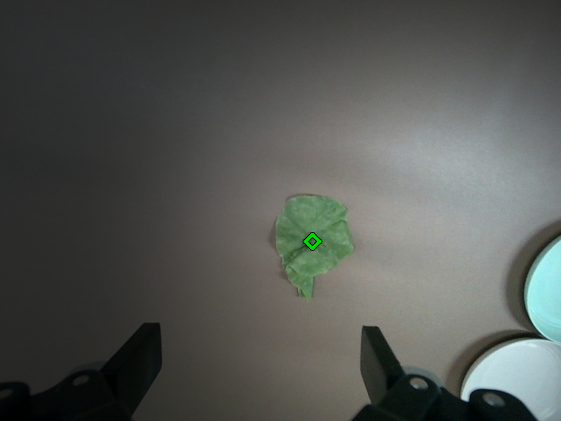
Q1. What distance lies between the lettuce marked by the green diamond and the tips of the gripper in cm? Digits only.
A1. 30.7

